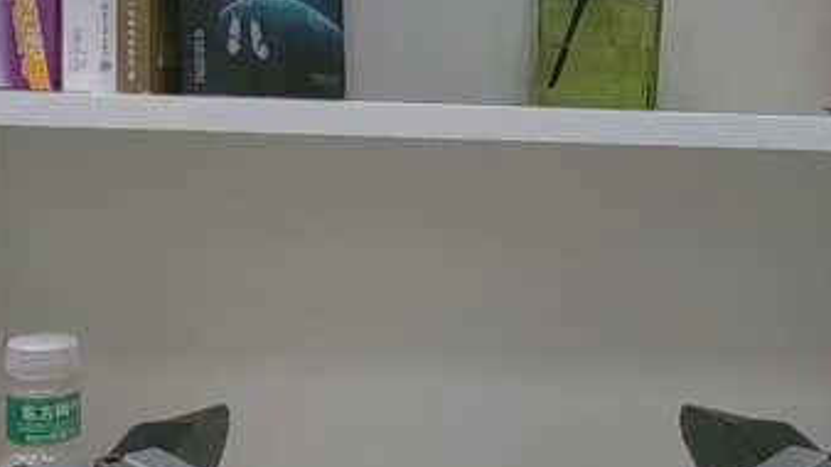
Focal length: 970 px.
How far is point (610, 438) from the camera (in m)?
0.777
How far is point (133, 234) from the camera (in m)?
0.749
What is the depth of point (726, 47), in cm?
74.9
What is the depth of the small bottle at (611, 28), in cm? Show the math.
Physical size ≈ 9.2 cm
Edge pixels: (536, 26), (661, 30)
Apparent size = √((661 - 536)² + (30 - 26)²) = 125 px
Distance from the camera = focal length × physical size / apparent size = 970 × 9.2 / 125 = 71.4 cm
